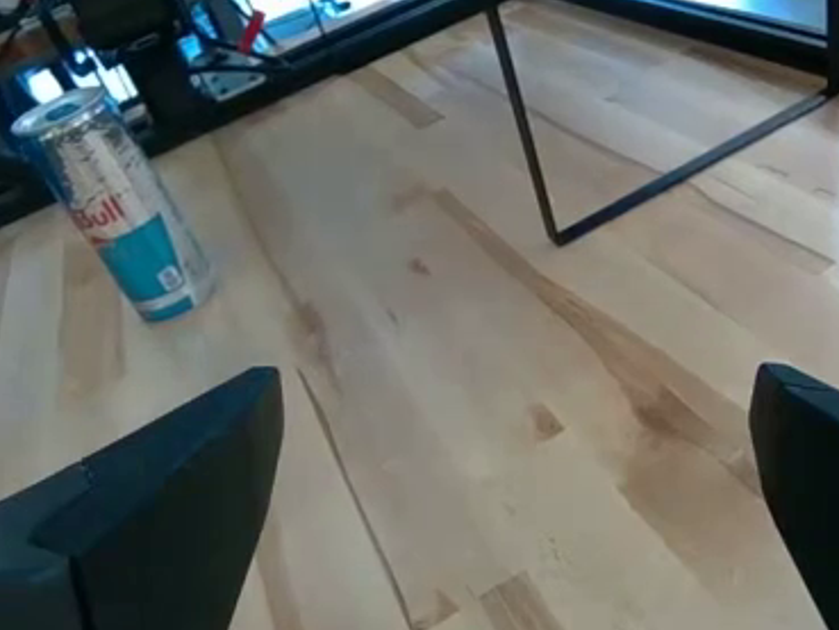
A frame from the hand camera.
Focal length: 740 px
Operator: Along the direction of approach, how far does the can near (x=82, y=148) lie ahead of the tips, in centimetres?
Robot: Around 28.8 centimetres to go.
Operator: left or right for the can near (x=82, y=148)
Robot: Left, judging by the image.
